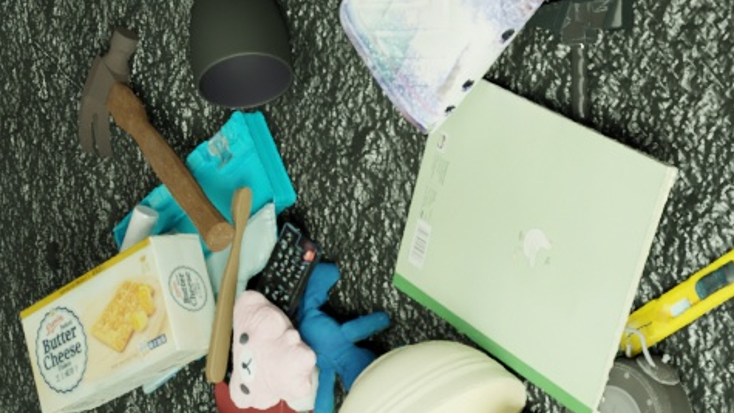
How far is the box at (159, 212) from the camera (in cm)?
127.9
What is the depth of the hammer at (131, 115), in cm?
128.6
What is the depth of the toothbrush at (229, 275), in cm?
119.3
